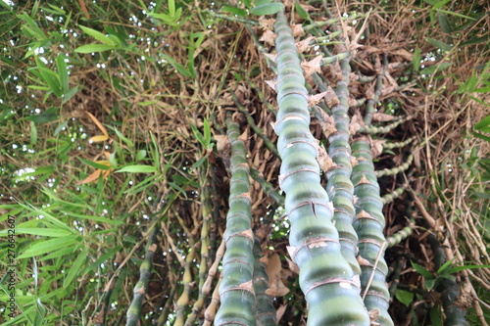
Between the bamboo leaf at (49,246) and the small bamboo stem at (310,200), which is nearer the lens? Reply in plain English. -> It looks like the small bamboo stem is nearer.
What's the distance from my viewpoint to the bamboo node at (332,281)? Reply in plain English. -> 0.93 m, roughly.
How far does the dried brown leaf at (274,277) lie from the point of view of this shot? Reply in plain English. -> That's 1.36 m.
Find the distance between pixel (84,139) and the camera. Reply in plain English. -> That's 1.92 m.
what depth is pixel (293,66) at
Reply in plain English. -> It's 1.27 m away.
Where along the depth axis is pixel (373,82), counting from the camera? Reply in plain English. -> 1.67 m, roughly.
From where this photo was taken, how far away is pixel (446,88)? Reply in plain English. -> Roughly 1.75 m from the viewpoint.
